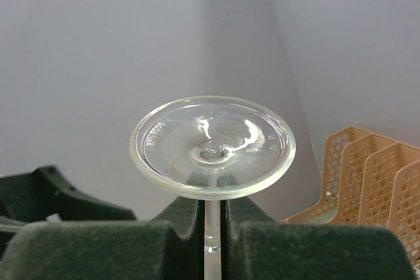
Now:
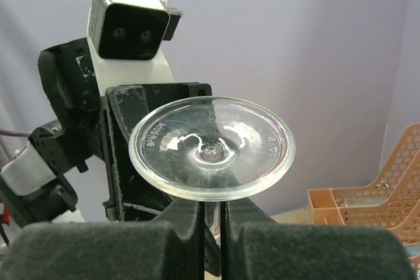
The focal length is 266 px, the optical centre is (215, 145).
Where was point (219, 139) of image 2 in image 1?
moved
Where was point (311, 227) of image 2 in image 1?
on the gripper
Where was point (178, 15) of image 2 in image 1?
moved
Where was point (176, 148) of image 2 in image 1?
moved
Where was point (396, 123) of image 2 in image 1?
[318, 138]
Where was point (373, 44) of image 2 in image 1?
[271, 80]
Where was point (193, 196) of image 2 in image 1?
moved
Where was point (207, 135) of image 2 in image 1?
moved
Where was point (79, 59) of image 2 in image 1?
out of view
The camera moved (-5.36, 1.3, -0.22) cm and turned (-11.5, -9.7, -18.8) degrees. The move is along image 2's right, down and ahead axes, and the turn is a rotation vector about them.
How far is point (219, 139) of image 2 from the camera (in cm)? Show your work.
Same point in image 1: it moved, so can't triangulate
Depth by eye ≈ 12.2 cm
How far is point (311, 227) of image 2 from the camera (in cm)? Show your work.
Same point in image 1: it moves with the camera, so can't triangulate
Depth by eye ≈ 3.4 cm
